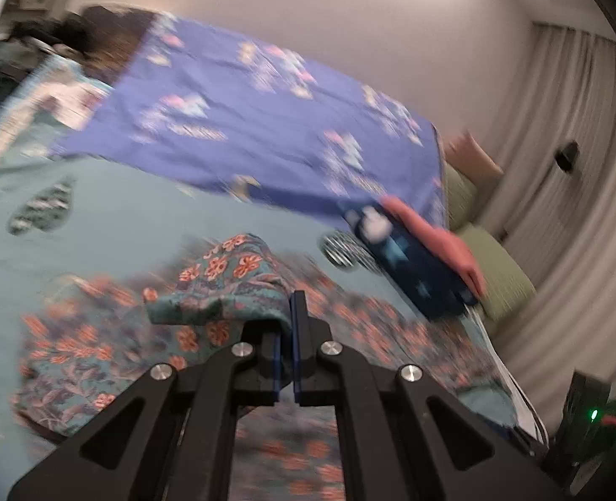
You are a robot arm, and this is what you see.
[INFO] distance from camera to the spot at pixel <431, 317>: 42.3 cm
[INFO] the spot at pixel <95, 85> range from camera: 53.9 cm
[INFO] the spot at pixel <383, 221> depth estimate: 53.2 cm
